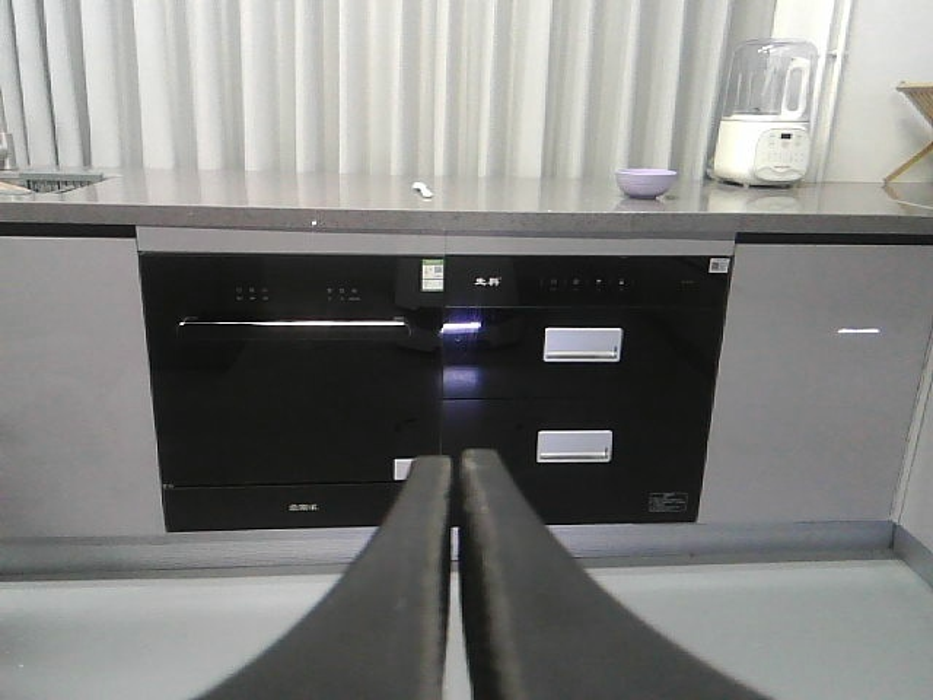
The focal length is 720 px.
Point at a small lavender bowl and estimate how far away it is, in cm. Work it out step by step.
Position in the image: (647, 183)
Endpoints: (617, 183), (672, 183)
Apparent size = 672 − 617 = 55 px
Actual size ≈ 11.7 cm
Distance from the camera = focal length × actual size ÷ apparent size = 720 × 11.7 ÷ 55 = 153.2 cm
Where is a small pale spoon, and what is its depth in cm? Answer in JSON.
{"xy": [424, 191], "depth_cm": 159.2}
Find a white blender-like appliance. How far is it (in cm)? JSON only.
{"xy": [766, 113], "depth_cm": 189.2}
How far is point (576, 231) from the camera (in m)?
1.43
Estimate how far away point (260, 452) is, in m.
1.53
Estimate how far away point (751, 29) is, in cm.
197.3
